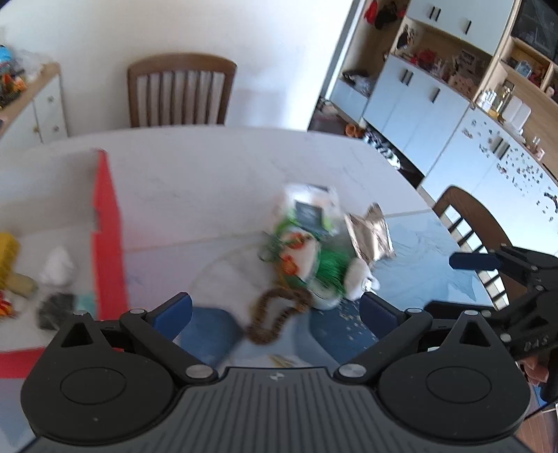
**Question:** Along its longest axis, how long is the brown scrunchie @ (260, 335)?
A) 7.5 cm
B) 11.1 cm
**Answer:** A

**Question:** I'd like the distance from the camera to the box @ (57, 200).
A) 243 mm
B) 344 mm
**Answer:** A

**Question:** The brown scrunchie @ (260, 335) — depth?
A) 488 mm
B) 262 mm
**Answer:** B

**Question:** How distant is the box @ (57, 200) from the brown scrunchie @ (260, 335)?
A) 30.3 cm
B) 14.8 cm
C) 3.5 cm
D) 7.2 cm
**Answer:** A

